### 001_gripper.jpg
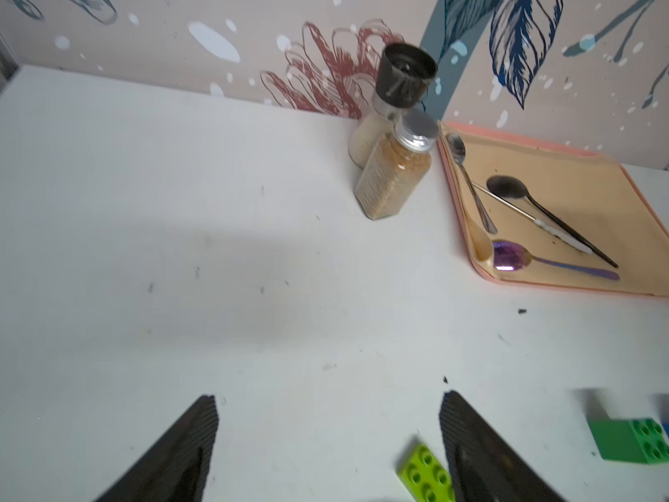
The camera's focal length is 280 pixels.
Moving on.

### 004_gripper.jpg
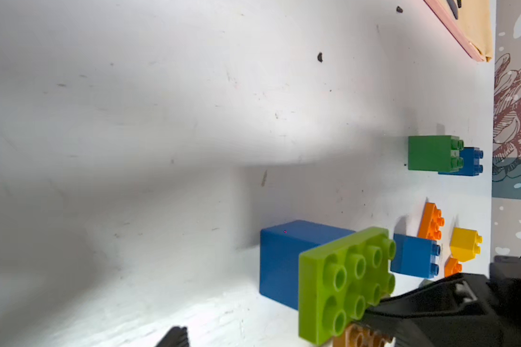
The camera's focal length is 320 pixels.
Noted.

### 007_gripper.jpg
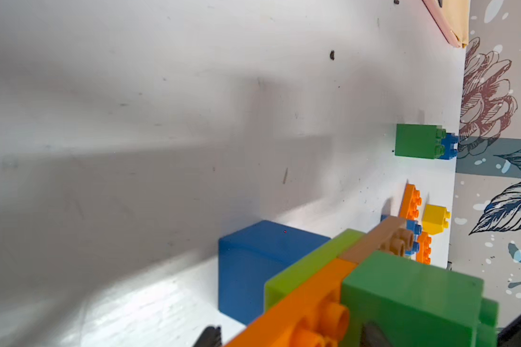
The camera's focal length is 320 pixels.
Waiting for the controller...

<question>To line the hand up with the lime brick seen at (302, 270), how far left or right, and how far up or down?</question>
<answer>right by 0.5 cm and up by 0.7 cm</answer>
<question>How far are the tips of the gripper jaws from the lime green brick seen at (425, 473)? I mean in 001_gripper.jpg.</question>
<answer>about 19.5 cm</answer>
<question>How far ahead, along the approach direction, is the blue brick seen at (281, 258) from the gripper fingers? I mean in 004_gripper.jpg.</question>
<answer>about 5.6 cm</answer>
